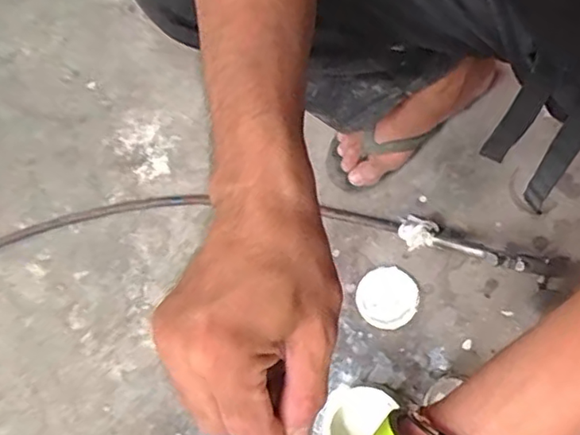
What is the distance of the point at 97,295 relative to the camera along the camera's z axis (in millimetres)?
833

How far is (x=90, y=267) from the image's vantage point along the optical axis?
83.8 centimetres

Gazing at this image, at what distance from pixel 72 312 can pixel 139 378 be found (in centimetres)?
13.5

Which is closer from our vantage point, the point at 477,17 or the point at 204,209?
the point at 477,17

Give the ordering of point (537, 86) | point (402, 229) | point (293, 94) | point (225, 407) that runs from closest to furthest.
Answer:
point (225, 407), point (293, 94), point (537, 86), point (402, 229)

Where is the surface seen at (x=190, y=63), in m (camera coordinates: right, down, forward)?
(-0.140, -0.223, 0.892)

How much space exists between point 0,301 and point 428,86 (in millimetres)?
652

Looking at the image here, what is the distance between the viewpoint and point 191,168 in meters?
0.847

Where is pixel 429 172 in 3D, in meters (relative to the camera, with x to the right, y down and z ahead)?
(0.196, -0.061, 0.776)

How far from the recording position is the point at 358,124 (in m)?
0.684

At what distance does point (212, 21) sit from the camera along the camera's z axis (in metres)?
0.317

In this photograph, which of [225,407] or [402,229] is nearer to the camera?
[225,407]

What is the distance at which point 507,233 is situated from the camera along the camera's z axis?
0.732 meters

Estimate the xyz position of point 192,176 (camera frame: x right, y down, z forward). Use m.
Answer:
(-0.132, -0.054, 0.844)

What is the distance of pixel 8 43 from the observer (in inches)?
36.51

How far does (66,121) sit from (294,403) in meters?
0.730

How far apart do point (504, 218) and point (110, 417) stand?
0.595 metres

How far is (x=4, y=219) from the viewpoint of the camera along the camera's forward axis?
866 millimetres

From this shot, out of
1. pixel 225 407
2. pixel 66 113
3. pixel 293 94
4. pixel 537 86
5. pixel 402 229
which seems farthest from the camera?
pixel 66 113

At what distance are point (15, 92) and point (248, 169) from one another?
746 mm

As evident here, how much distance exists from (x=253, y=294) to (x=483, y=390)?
0.145 m

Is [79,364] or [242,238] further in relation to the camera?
[79,364]

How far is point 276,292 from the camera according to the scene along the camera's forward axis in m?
0.270
